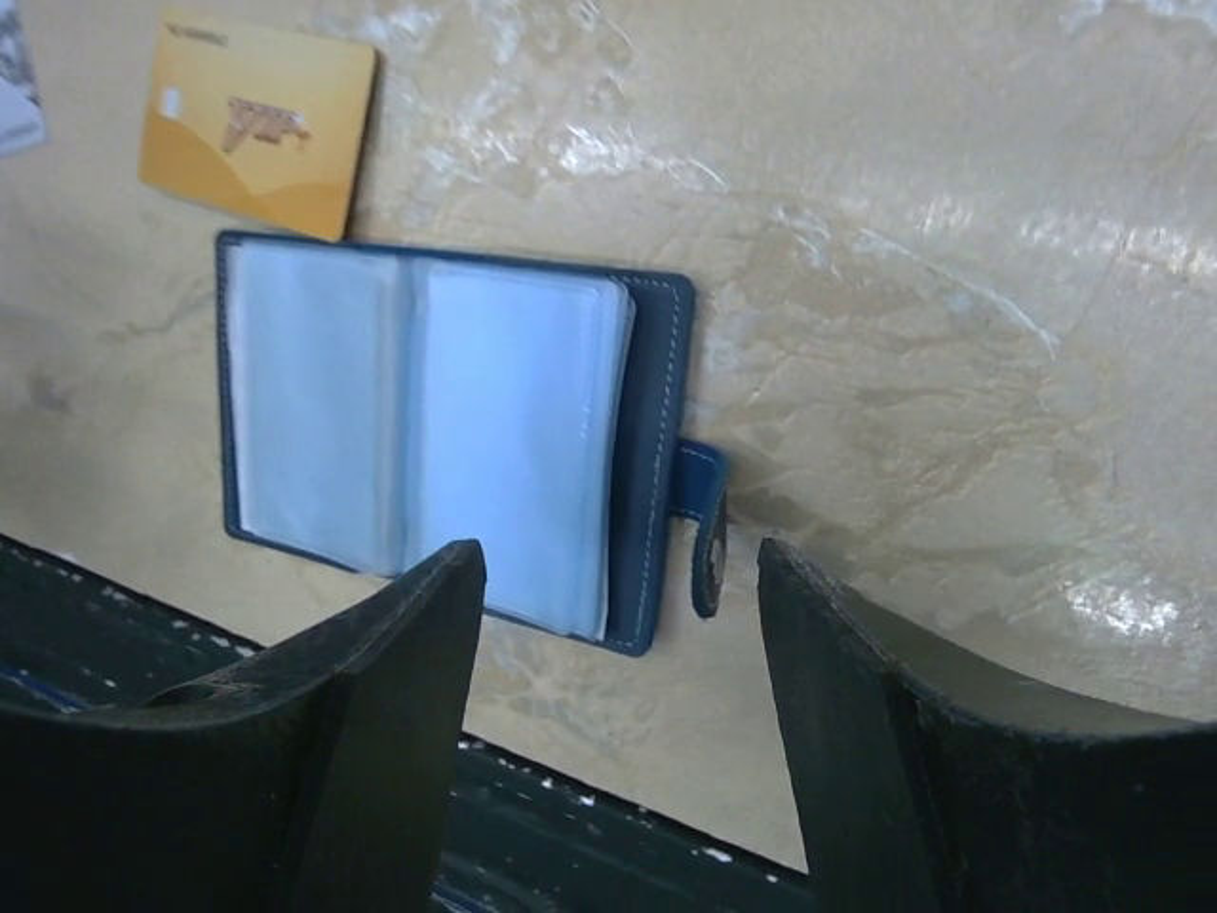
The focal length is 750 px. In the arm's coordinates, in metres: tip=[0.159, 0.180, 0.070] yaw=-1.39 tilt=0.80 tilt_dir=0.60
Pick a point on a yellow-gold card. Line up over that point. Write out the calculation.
Yellow-gold card: at (255, 115)
Spot straight below the gripper: (693, 509)
Error right in the picture ≈ -0.135 m
Error up in the picture ≈ 0.111 m
Picture right, in the arm's axes = (cos(yaw), sin(yaw)) = (cos(-1.39), sin(-1.39)) = (0.180, -0.984)
Picture up, in the arm's axes = (-sin(yaw), cos(yaw)) = (0.984, 0.180)
Move = error right × picture right + error up × picture up = -0.135 × (0.180, -0.984) + 0.111 × (0.984, 0.180) = (0.085, 0.153) m
New position = tip + move = (0.159, 0.180) + (0.085, 0.153) = (0.244, 0.333) m
Length of the move = √(0.085² + 0.153²) = 0.175 m
Lined up before moving (within 0.02 m)? 0.175 ≥ 0.02, so no
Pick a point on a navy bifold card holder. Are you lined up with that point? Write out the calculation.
Navy bifold card holder: at (421, 400)
Spot straight below the gripper: (693, 509)
Error right in the picture ≈ -0.077 m
Error up in the picture ≈ 0.027 m
Picture right, in the arm's axes = (cos(yaw), sin(yaw)) = (cos(-1.39), sin(-1.39)) = (0.180, -0.984)
Picture up, in the arm's axes = (-sin(yaw), cos(yaw)) = (0.984, 0.180)
Move = error right × picture right + error up × picture up = -0.077 × (0.180, -0.984) + 0.027 × (0.984, 0.180) = (0.013, 0.081) m
New position = tip + move = (0.159, 0.180) + (0.013, 0.081) = (0.172, 0.261) m
Length of the move = √(0.013² + 0.081²) = 0.082 m
Lined up (within 0.02 m)? 0.082 ≥ 0.02, so no
